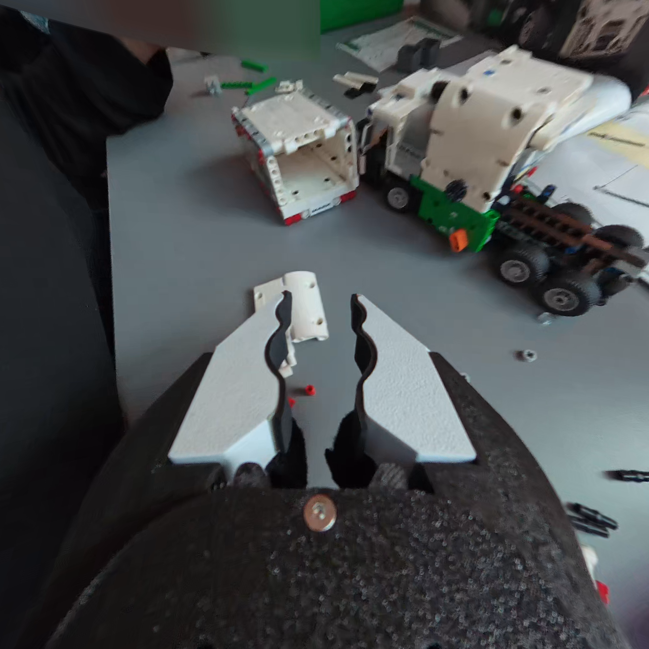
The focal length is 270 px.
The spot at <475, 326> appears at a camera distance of 19.0 cm.
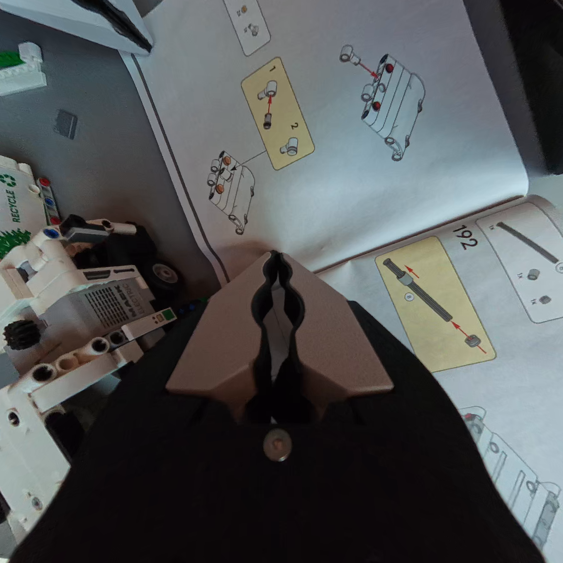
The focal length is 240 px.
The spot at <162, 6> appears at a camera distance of 14.6 cm.
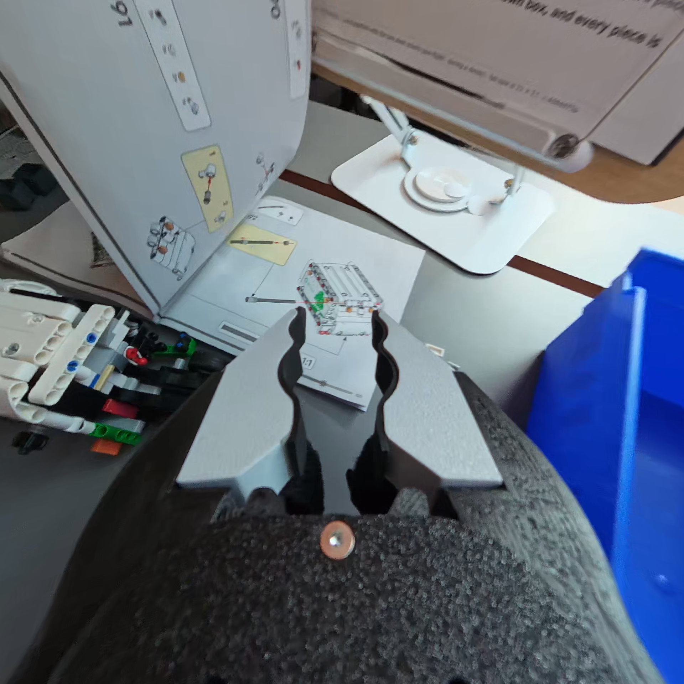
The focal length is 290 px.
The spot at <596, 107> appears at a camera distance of 15.7 cm.
